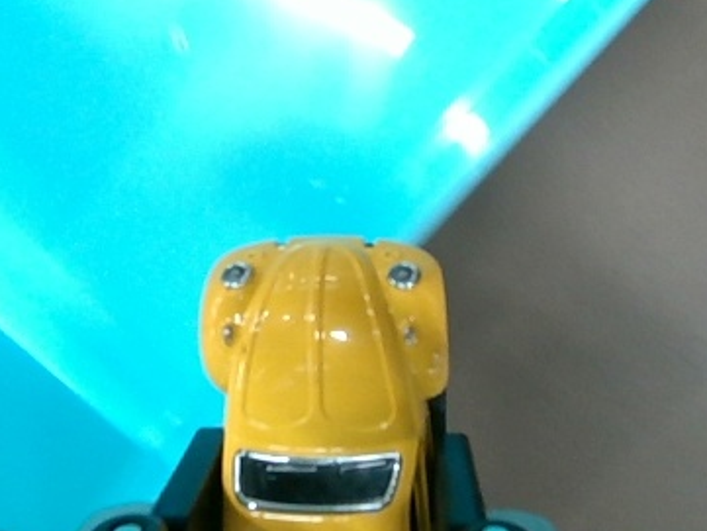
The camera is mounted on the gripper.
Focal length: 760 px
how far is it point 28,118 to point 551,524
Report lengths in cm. 29.6
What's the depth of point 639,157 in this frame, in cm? 31.6
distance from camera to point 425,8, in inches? 12.2
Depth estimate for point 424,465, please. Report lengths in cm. 14.5
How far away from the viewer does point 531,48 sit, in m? 0.308
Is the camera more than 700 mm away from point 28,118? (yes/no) no
